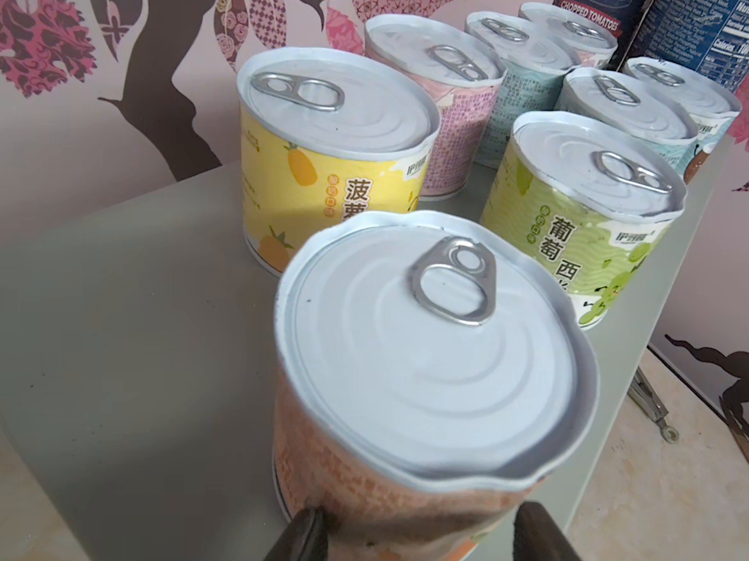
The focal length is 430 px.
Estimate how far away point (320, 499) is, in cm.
9.3
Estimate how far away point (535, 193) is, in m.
0.165
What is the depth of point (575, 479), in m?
0.150
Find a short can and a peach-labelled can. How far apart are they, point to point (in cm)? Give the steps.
Short can: at (339, 125), depth ≈ 15.1 cm
Peach-labelled can: at (437, 378), depth ≈ 8.8 cm
Gap across the image ≈ 7.7 cm
Depth gap = 15.1 − 8.8 = 6.3 cm
Straight-line distance = √(gap across the image² + depth gap²) = √(7.7² + 6.3²) = 9.9 cm
